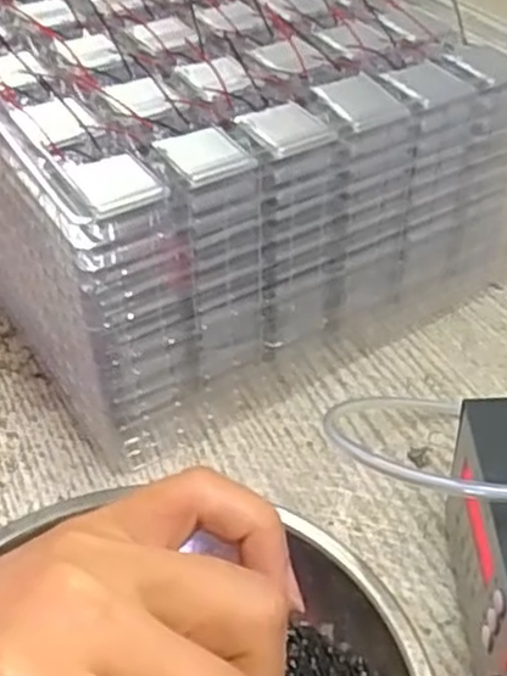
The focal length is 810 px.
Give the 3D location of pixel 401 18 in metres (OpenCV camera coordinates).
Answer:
(0.077, -0.165, 0.419)

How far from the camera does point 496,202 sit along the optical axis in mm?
399

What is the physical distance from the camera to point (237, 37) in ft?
1.336

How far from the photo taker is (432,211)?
39.3cm

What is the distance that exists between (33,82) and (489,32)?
223 millimetres

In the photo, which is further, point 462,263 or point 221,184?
point 462,263

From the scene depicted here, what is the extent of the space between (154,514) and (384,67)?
273 mm

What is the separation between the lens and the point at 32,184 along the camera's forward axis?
0.346m

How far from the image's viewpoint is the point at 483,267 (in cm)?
41.2

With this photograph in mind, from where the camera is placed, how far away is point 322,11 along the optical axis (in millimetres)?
435

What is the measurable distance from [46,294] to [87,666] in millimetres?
241

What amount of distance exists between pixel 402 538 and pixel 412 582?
19 mm

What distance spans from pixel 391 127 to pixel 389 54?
60 mm

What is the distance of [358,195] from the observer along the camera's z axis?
14.56 inches

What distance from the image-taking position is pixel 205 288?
34.8 cm

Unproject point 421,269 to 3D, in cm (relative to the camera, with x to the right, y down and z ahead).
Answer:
(8.2, -3.3, 39.3)

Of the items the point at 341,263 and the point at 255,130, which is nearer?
the point at 255,130

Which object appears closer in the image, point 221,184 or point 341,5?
point 221,184

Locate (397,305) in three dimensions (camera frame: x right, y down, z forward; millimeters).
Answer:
(72, -16, 398)

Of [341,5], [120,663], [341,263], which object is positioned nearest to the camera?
[120,663]

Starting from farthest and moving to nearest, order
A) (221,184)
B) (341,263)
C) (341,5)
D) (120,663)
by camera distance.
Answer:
(341,5) → (341,263) → (221,184) → (120,663)

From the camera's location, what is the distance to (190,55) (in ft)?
1.281

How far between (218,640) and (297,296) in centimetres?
21.8
